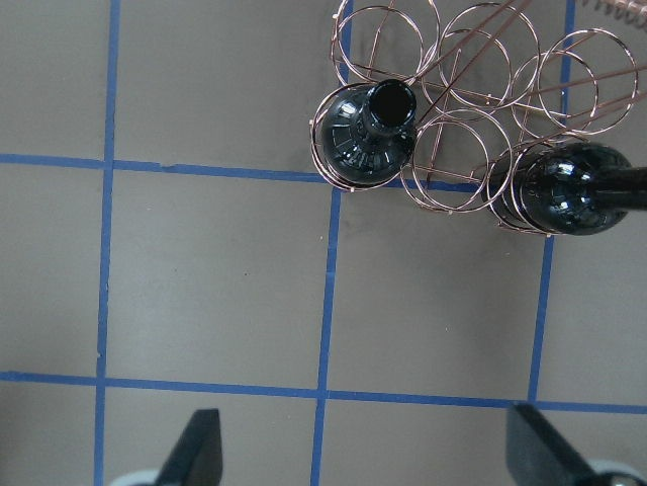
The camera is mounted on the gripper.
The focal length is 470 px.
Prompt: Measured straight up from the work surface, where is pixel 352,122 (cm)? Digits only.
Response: 18.5

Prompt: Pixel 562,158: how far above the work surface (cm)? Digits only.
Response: 15.6

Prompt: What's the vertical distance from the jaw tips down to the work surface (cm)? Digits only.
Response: 35.5

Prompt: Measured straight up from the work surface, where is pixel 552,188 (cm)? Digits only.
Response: 15.9

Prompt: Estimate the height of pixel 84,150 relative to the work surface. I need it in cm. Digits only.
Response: 0.0

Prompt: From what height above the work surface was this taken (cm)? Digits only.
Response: 50.9

